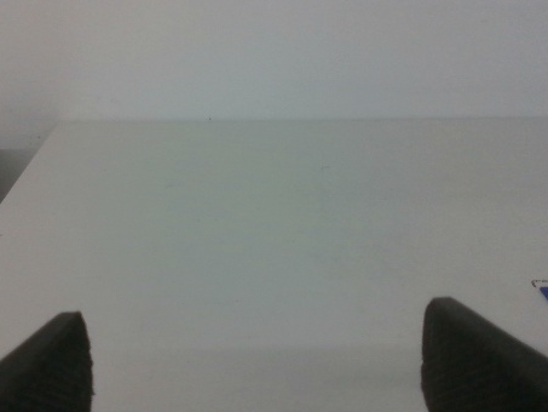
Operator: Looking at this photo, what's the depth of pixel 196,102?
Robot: 615 mm
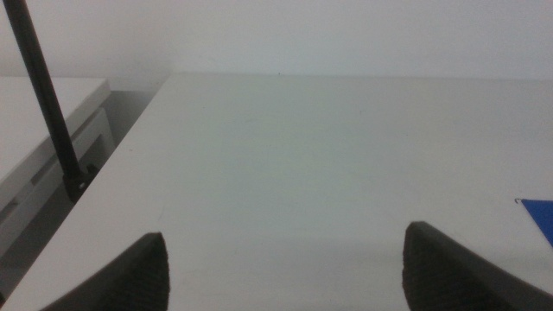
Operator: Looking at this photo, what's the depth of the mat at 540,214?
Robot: 335 mm
